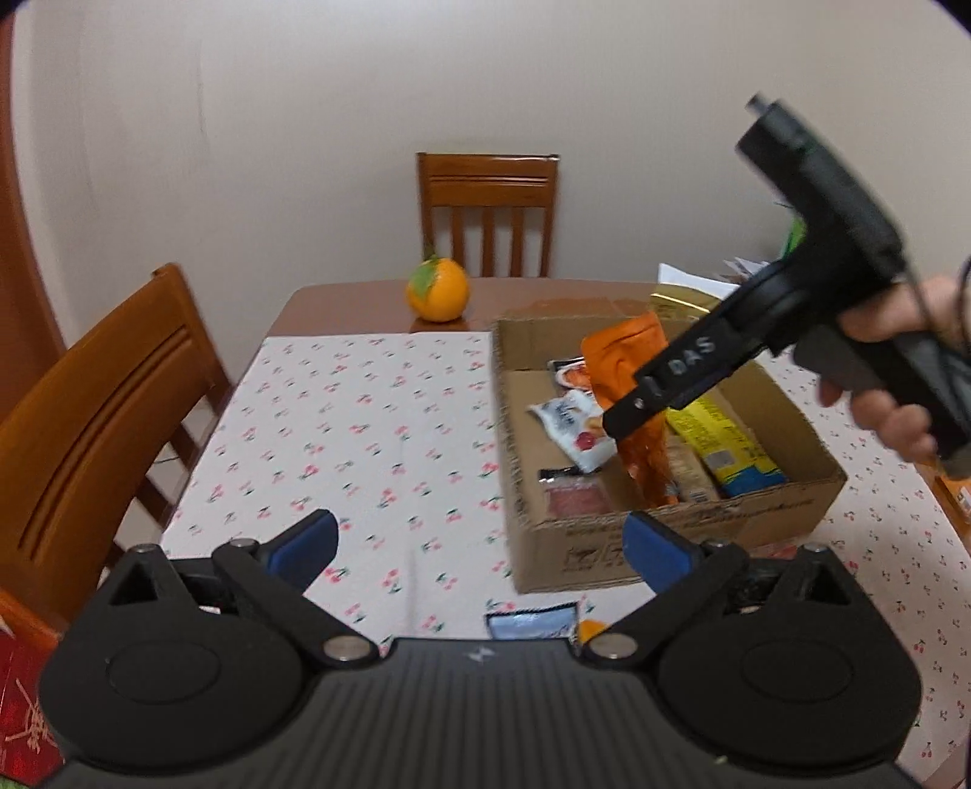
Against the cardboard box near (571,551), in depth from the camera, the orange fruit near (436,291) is farther.
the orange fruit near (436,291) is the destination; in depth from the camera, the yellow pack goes farther
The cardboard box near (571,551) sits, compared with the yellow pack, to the left in the photo.
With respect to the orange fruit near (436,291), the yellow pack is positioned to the right in the frame.
